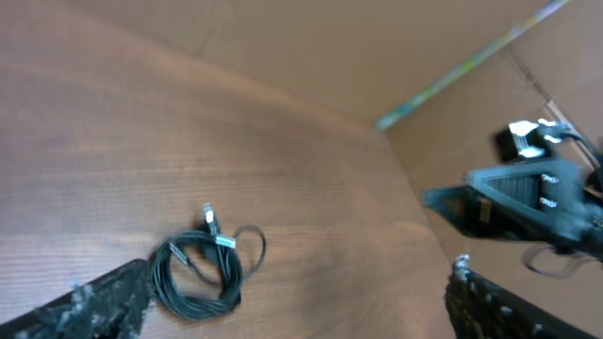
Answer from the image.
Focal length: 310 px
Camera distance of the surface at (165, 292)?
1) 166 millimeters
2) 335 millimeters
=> 2) 335 millimeters
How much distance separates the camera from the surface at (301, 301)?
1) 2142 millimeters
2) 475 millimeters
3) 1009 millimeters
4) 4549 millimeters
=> 2) 475 millimeters
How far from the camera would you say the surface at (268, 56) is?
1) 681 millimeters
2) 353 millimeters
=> 1) 681 millimeters
